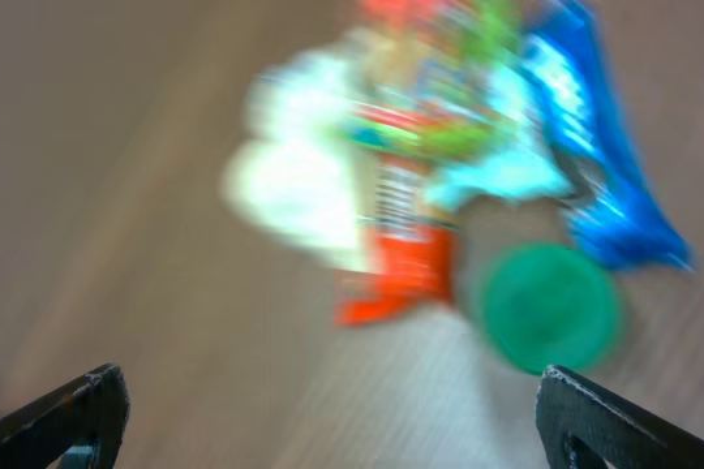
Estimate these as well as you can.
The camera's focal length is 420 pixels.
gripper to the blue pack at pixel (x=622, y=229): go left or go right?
right
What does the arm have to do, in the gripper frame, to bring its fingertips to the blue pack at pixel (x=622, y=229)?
right by 0.168 m; down by 0.028 m; forward by 0.150 m
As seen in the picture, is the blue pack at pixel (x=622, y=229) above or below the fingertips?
above
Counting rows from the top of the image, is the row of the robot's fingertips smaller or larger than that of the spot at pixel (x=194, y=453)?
smaller
